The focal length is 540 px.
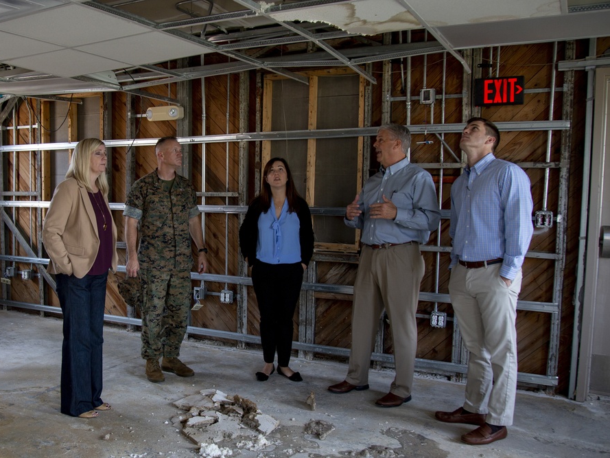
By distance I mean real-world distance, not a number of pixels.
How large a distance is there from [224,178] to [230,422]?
100 inches

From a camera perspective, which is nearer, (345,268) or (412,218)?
(412,218)

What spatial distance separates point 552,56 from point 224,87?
2.85m

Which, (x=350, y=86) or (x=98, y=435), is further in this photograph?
(x=350, y=86)

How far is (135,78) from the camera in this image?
488cm

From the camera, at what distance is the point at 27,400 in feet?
12.2

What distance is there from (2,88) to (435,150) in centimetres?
388

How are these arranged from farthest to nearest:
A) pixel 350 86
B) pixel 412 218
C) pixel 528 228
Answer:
1. pixel 350 86
2. pixel 412 218
3. pixel 528 228

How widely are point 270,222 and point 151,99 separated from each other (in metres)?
2.35

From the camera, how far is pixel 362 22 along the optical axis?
122 inches

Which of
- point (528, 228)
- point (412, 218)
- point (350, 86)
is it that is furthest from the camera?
point (350, 86)

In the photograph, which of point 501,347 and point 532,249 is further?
point 532,249

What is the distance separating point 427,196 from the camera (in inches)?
145

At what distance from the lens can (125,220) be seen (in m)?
4.12

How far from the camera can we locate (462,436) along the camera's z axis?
10.5 feet

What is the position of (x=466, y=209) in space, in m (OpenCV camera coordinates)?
(0.97, -0.12, 3.27)

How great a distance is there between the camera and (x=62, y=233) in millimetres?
3179

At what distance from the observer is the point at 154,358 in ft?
13.8

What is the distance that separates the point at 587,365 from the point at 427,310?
1175mm

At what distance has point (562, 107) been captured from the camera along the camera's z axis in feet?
12.8

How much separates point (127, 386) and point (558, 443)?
2926mm

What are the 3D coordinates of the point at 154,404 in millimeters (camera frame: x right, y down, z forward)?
(-1024, 1192, 3706)

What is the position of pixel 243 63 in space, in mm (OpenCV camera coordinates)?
(-493, -1334, 4388)
